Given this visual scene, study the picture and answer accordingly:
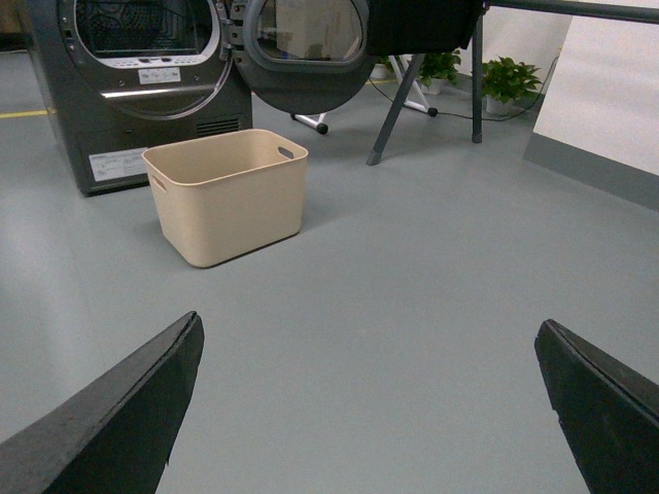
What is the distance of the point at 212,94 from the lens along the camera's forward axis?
4.409 feet

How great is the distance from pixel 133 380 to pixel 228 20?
1.428 meters

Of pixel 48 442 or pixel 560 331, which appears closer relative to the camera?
pixel 48 442

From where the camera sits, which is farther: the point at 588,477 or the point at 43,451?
the point at 588,477

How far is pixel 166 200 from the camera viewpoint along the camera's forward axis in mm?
995

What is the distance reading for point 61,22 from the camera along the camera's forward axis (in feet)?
3.487

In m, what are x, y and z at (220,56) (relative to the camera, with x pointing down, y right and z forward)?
(-0.630, -0.346, 1.307)

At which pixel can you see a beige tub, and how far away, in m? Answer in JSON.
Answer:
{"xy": [229, 189], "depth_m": 0.976}

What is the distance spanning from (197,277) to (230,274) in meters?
0.079

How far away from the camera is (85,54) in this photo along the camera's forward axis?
1.118m

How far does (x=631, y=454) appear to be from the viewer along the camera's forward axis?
0.072 m

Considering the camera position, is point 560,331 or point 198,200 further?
point 198,200

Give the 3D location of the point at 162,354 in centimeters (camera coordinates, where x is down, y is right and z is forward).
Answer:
(2.0, -3.3, 8.1)

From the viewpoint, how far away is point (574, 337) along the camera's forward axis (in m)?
0.091

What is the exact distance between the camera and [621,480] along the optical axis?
74 millimetres

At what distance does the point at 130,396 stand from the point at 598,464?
8.9cm

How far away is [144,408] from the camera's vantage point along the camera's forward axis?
2.94 inches
